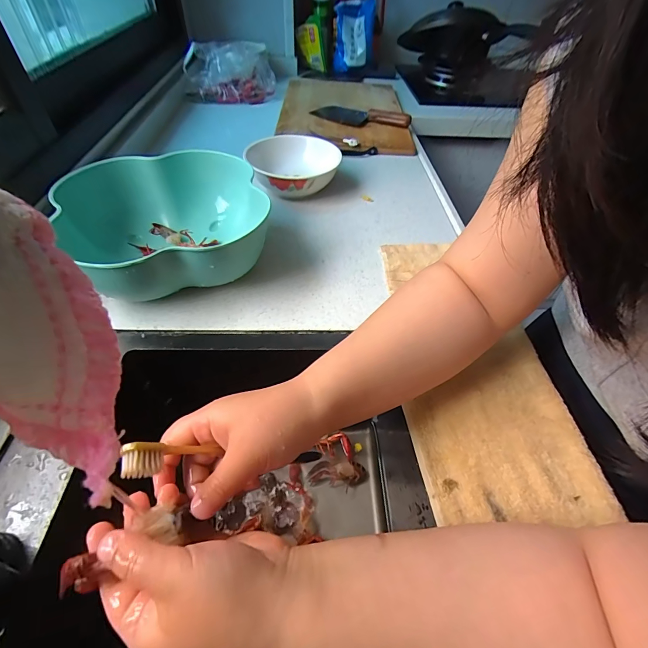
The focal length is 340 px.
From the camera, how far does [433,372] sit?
29.4cm

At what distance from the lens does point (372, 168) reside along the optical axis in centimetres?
71.4

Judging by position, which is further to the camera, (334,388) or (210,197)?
(210,197)

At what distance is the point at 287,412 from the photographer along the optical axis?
0.230 meters

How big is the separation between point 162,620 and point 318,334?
0.283 m

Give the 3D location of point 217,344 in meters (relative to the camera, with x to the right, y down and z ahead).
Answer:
(-0.122, 0.023, 0.395)

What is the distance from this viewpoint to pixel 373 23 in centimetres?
109.5

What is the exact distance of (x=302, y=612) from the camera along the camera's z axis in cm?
17.7

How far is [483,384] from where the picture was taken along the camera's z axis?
0.361 metres

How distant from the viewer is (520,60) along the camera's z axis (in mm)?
1090

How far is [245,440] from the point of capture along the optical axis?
0.720 ft

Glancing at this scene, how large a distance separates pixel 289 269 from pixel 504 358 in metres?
0.288

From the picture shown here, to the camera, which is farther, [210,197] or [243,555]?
[210,197]

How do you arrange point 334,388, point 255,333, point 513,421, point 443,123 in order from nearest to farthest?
point 334,388 < point 513,421 < point 255,333 < point 443,123

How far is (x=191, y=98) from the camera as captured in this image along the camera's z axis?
2.986ft

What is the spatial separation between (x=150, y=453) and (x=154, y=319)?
0.248 meters

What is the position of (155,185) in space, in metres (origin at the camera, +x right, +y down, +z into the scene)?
(-0.240, -0.197, 0.490)

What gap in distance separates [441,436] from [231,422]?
20.0 cm

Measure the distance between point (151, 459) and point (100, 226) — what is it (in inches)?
15.20

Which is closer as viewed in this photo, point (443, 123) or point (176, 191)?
point (176, 191)

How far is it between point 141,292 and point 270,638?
331 mm

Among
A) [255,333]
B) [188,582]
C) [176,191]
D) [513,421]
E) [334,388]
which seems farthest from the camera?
[176,191]

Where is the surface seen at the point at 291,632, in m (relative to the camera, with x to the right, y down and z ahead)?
(-0.016, 0.154, 0.172)
